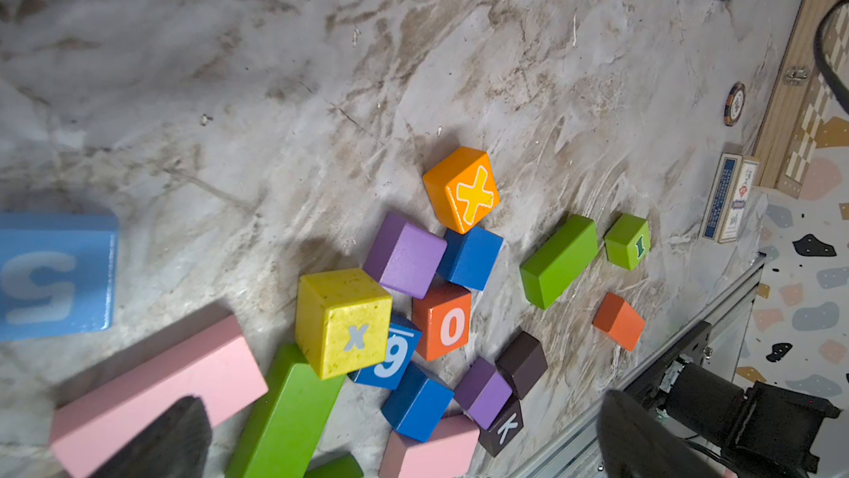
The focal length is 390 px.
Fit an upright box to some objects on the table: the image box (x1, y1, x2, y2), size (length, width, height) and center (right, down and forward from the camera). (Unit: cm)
- yellow letter cube: [295, 268, 392, 380]; [3.1, 3.0, 3.1]; [-3.8, 2.7, 16.9] cm

